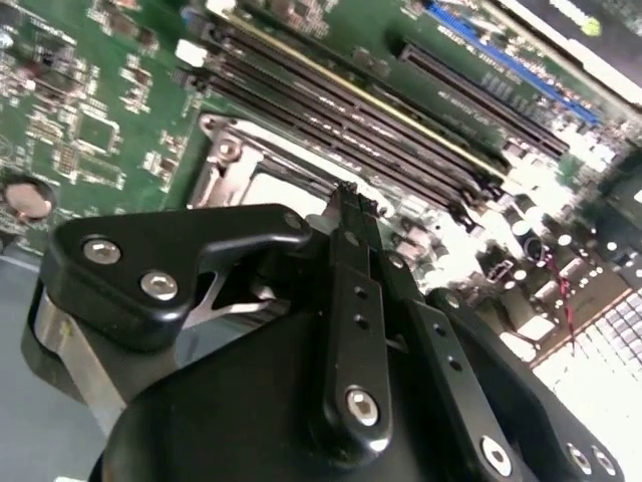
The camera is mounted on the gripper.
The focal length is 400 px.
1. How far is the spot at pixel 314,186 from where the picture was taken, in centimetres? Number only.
19.4
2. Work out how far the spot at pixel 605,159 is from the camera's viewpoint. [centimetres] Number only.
19.0
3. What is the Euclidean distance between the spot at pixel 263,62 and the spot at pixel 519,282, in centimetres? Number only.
18.3
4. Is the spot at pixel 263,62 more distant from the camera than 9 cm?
yep
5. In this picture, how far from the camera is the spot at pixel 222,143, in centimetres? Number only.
17.8
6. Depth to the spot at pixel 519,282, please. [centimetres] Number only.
23.0
